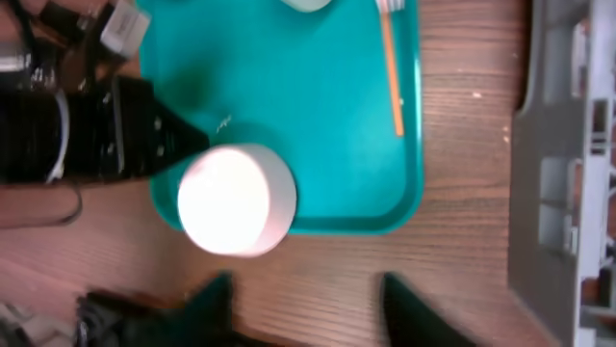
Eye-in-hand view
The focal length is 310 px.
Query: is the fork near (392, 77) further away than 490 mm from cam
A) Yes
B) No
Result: B) No
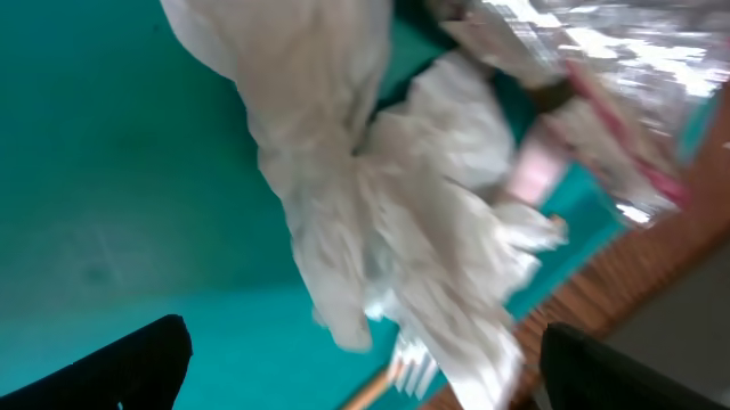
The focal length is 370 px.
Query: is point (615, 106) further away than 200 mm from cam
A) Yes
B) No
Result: B) No
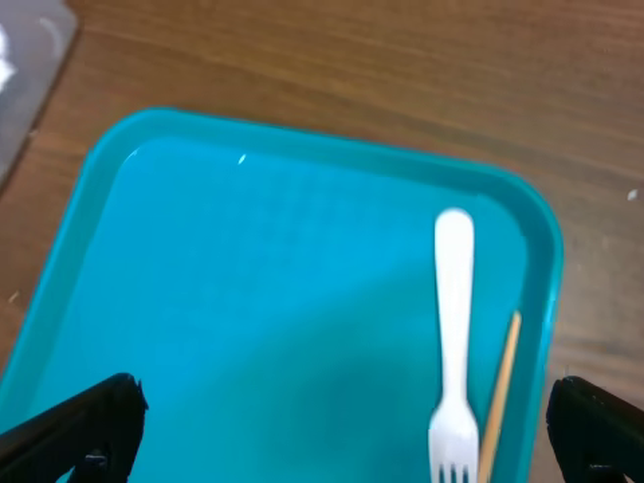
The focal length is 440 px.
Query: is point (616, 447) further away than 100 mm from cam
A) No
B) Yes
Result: A) No
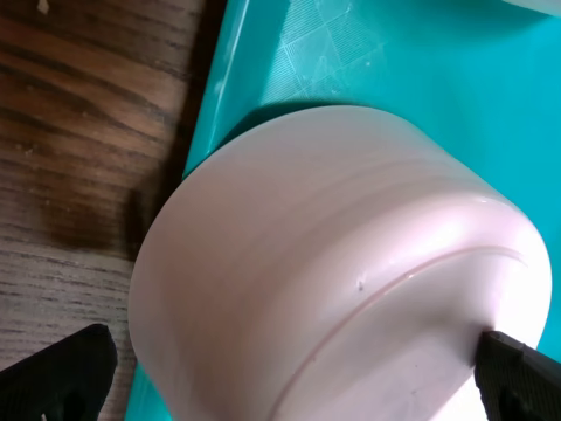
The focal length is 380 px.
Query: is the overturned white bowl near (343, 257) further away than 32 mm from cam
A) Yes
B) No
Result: A) Yes
